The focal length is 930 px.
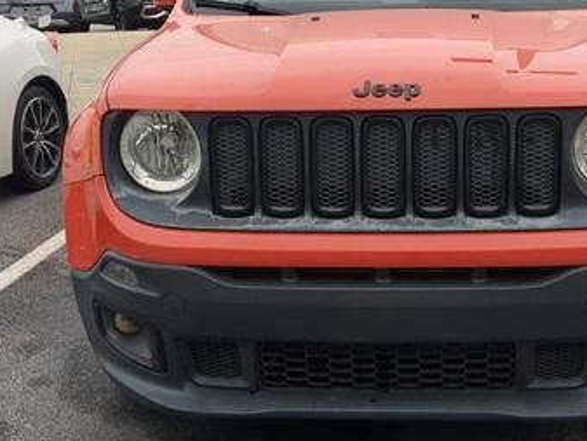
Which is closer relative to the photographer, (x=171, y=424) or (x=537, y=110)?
(x=537, y=110)

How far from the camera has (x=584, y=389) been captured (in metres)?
2.47

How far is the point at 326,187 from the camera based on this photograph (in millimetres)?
2461

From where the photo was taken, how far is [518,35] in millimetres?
2783

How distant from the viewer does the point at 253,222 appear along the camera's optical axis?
2.49 metres

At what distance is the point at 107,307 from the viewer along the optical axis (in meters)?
2.69

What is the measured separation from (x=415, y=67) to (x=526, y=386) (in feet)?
2.96

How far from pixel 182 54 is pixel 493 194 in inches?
41.5

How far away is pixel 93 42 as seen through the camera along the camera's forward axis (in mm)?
14529

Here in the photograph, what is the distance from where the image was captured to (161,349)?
2.64 meters

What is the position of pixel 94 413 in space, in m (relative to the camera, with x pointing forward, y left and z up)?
(3.28, 0.67, -0.65)

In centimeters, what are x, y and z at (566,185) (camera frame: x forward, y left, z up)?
(240, -72, 9)

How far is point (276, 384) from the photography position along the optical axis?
2588mm

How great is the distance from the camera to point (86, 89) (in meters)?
9.66

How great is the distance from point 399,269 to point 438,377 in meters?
0.34

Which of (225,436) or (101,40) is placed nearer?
(225,436)

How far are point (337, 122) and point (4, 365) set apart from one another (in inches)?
75.0

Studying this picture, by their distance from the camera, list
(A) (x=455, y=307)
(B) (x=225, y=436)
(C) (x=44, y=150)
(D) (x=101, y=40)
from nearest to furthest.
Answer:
(A) (x=455, y=307), (B) (x=225, y=436), (C) (x=44, y=150), (D) (x=101, y=40)

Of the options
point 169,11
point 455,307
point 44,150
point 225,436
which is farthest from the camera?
point 44,150

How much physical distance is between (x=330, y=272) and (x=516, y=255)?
19.0 inches

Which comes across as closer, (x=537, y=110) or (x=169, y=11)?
(x=537, y=110)

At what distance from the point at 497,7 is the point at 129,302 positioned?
1658 mm

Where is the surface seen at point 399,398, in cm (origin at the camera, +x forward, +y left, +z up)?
(253, -29, -48)
